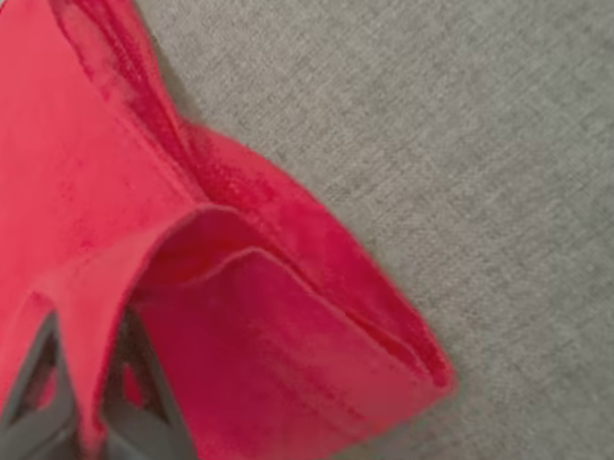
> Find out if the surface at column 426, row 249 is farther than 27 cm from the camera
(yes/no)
No.
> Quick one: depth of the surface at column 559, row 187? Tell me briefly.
Around 13.3 cm.
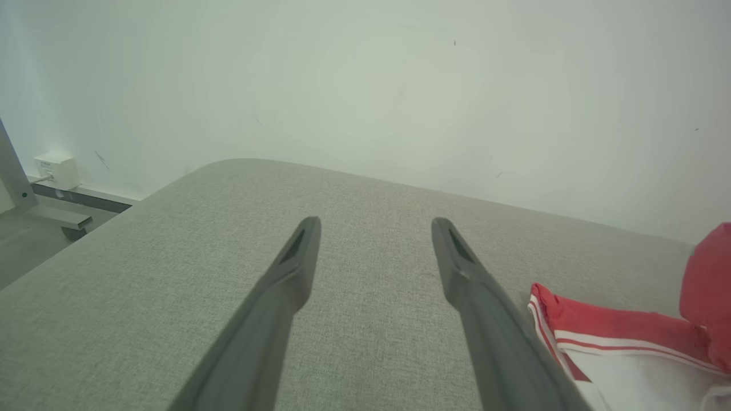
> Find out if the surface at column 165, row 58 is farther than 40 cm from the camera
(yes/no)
Yes.
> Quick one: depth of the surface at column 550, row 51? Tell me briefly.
Around 52.9 cm.
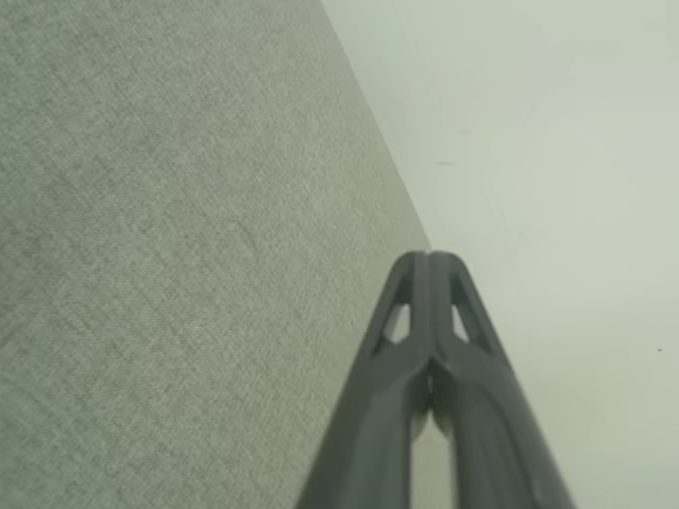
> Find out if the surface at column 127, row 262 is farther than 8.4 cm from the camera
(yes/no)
Yes.
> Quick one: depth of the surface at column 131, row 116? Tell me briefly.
Around 20.1 cm.
